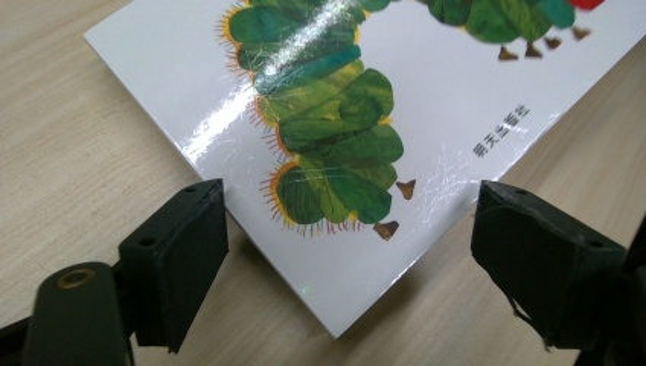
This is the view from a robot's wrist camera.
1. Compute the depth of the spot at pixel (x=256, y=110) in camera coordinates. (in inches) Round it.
approximately 4 in
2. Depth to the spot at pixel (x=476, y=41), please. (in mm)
approximately 106 mm
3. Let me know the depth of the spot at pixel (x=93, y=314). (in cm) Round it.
approximately 5 cm
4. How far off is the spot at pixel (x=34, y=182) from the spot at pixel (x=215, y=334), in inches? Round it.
approximately 3 in
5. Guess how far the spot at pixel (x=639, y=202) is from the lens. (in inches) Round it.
approximately 6 in
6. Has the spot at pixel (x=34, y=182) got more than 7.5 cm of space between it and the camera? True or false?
true
